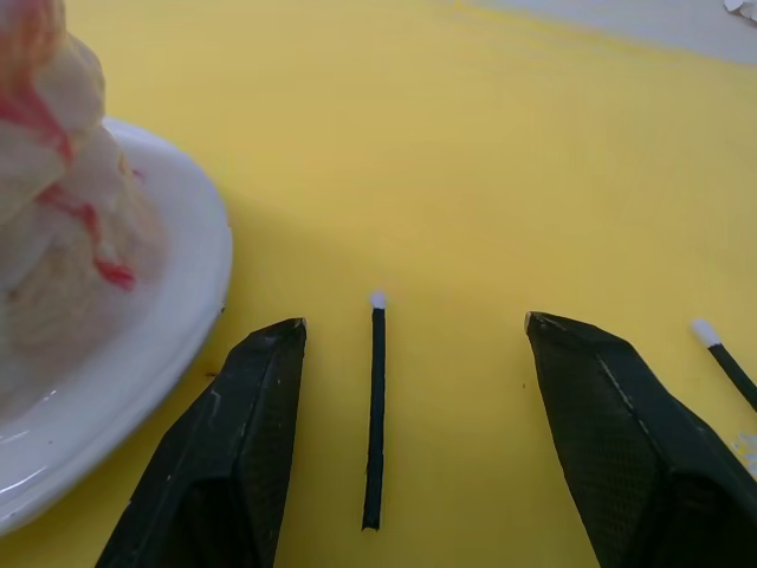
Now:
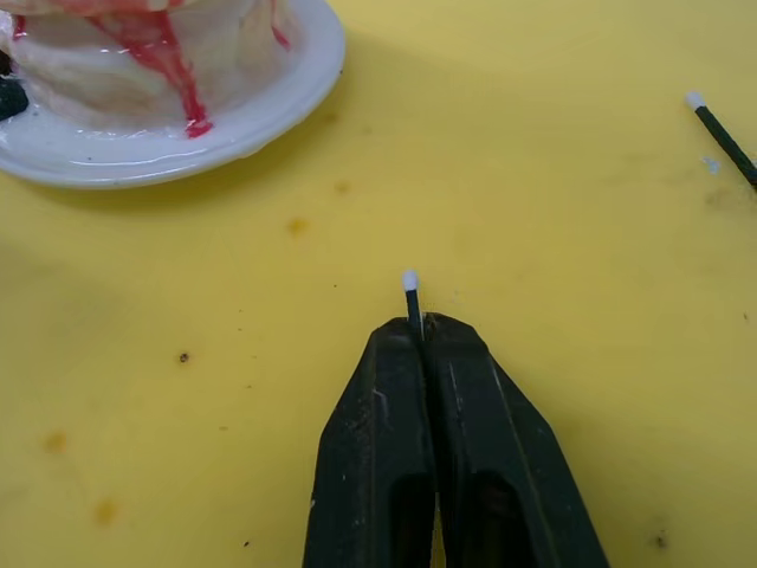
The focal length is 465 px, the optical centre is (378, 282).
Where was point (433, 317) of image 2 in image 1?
on the gripper
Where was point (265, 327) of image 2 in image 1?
out of view
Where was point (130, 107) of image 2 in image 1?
out of view
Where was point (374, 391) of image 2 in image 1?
on the gripper
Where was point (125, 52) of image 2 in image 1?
out of view
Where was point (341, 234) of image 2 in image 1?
out of view
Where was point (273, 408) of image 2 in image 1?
out of view
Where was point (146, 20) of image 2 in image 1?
out of view
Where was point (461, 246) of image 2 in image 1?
out of view
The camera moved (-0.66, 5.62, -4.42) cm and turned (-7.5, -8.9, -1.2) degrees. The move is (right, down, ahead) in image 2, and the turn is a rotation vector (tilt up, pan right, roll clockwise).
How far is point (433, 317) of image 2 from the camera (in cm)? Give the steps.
Same point in image 1: it moves with the camera, so can't triangulate
Estimated depth ≈ 9.8 cm
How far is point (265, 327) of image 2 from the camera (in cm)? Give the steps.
Same point in image 1: out of view, so can't triangulate
Estimated depth ≈ 10.5 cm
